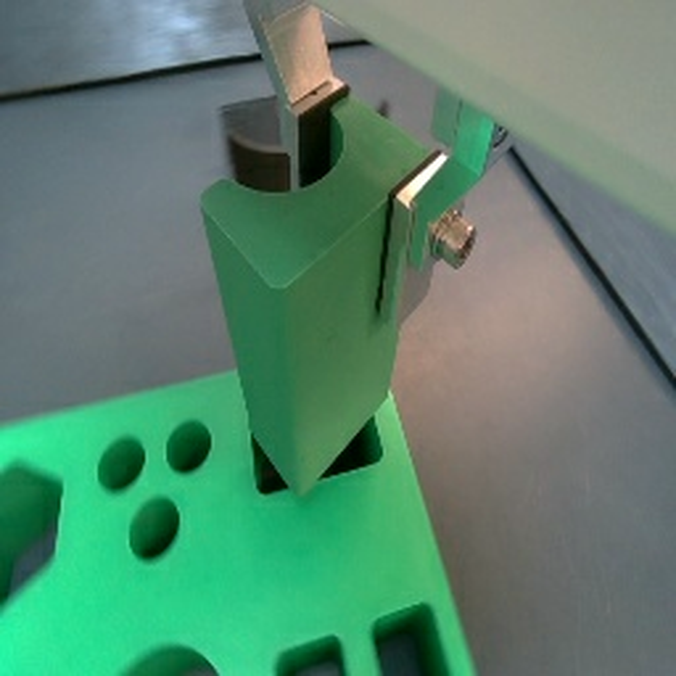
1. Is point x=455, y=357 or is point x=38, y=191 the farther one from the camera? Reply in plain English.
Point x=38, y=191 is farther.
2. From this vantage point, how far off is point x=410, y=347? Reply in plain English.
Estimated at 11.5 inches.
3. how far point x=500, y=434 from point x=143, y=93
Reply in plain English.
Approximately 17.3 inches.
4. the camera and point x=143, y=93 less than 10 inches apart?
No
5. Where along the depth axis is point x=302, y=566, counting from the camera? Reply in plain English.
Approximately 6.9 inches.
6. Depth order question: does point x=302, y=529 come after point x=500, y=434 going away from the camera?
No
